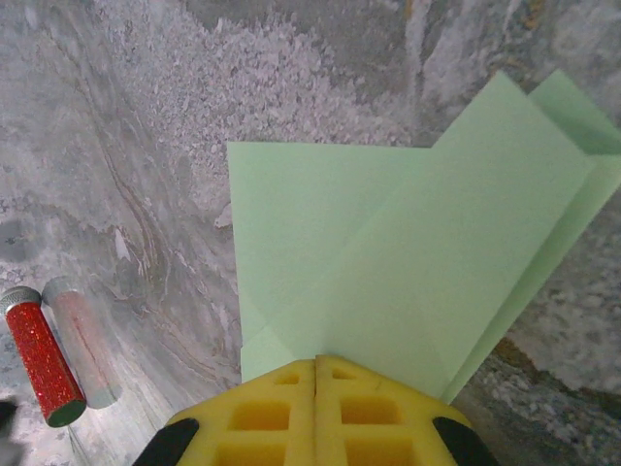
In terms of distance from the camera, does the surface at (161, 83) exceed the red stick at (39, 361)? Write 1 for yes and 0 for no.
0
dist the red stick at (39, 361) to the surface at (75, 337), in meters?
0.100 m
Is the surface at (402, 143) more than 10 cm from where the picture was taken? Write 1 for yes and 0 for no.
0
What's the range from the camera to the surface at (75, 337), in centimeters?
39.0 cm
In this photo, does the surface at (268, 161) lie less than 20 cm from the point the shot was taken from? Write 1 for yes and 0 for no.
1
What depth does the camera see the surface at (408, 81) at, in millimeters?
64 mm
